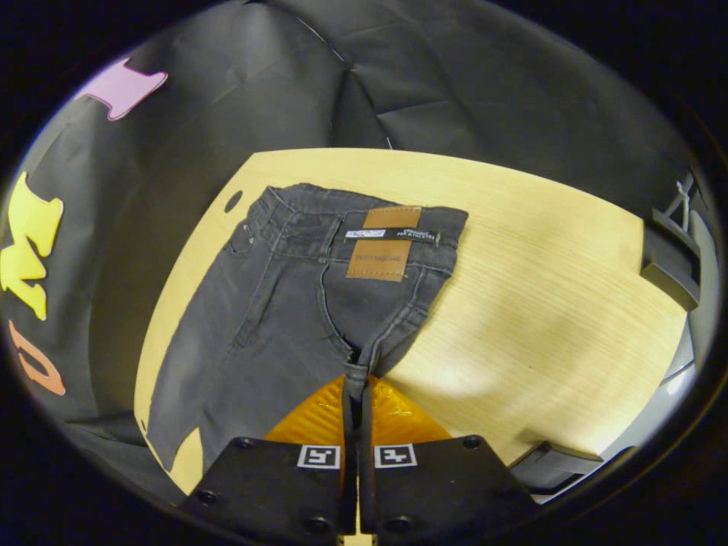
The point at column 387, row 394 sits 0.11 meters from the camera.
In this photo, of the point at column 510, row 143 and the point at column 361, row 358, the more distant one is the point at column 510, row 143.
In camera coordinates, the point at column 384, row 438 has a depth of 0.07 meters.
